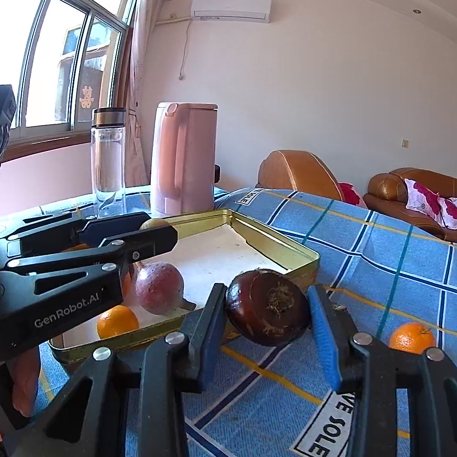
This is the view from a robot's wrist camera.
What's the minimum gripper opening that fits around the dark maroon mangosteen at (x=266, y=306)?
1.5 inches
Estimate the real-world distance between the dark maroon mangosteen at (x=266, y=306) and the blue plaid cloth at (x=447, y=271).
13.0 inches
